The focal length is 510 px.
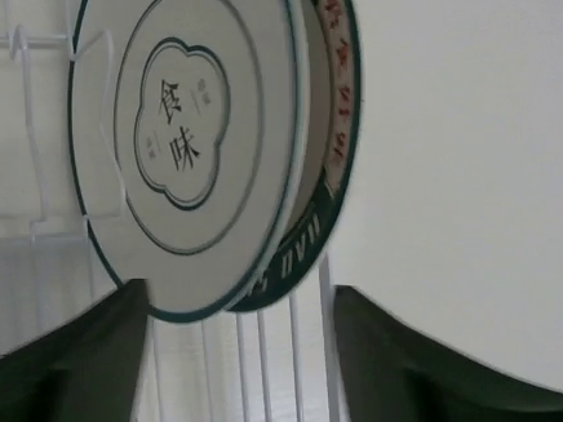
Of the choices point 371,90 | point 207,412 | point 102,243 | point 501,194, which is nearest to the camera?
point 102,243

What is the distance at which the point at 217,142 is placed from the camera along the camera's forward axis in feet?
0.620

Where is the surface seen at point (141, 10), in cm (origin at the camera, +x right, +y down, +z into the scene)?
(-6.1, -8.8, 21.9)

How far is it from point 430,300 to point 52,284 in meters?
0.265

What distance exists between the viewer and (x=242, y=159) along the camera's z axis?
17.8 cm

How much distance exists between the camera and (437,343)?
9.7cm

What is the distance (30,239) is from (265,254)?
17.4 cm

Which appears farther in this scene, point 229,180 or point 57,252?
point 57,252

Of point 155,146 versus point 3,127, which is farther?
point 3,127

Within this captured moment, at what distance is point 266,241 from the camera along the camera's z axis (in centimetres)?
16.9

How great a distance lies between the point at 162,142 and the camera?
0.217 metres

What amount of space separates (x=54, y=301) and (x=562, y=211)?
0.400 metres

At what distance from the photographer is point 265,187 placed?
169 millimetres

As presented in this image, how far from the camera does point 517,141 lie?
0.420 m

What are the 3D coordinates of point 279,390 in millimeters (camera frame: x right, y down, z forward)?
(-2, 121, 339)

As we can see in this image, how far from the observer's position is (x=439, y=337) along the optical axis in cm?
39.0

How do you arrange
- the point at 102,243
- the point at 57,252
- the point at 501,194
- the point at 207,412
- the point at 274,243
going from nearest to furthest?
the point at 274,243 → the point at 102,243 → the point at 57,252 → the point at 207,412 → the point at 501,194

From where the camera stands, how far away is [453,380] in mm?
79

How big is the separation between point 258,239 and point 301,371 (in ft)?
0.657

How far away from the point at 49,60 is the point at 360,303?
246 millimetres

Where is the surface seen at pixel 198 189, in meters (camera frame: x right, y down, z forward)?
(-0.033, -0.009, 0.200)
